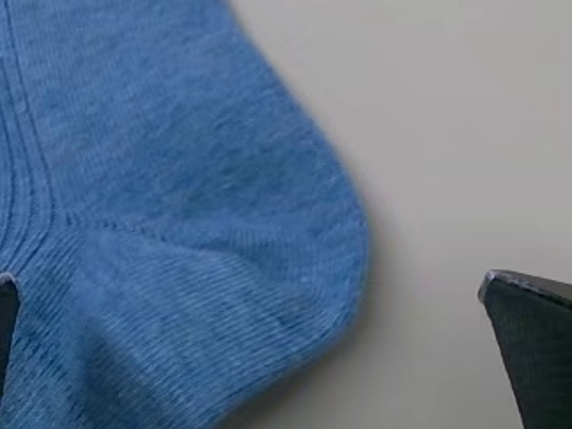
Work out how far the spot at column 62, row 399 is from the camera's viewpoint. around 10.2 cm
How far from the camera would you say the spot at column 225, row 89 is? around 12.9 cm
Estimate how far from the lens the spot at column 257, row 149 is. around 12.5 cm
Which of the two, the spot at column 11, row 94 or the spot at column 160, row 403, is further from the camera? the spot at column 11, row 94
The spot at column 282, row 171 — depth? around 12.4 cm
